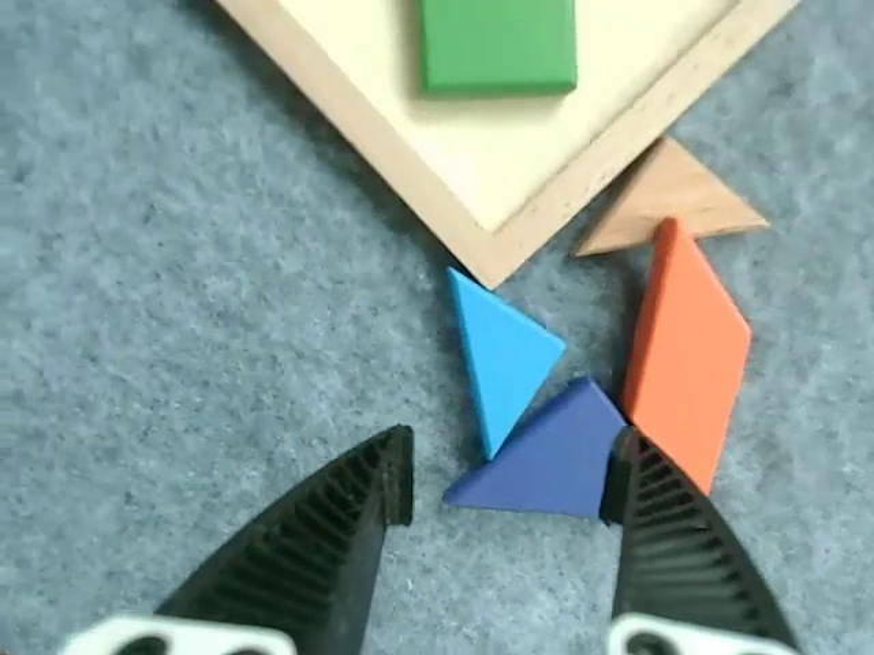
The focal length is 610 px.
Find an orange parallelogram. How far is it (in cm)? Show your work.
Position in the image: (686, 348)
Edge pixels: (634, 343), (744, 367)
Span in the image = √((744 - 634)² + (367 - 343)²) = 113 px
Physical span ≈ 2.7 cm
Depth = focal length · physical span / span in the image = 610 · 2.7 / 113 = 14.6 cm
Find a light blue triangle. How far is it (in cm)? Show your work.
Position in the image: (504, 355)
Edge pixels: (467, 364), (564, 345)
Span in the image = √((564 - 467)² + (364 - 345)²) = 99 px
Physical span ≈ 2.4 cm
Depth = focal length · physical span / span in the image = 610 · 2.4 / 99 = 14.8 cm
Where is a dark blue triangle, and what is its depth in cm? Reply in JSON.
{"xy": [553, 471], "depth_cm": 15.2}
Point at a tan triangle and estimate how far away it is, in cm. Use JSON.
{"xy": [669, 198], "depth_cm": 14.6}
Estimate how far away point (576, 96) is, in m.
0.148
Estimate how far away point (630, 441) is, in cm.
11.5
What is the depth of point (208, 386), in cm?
15.3
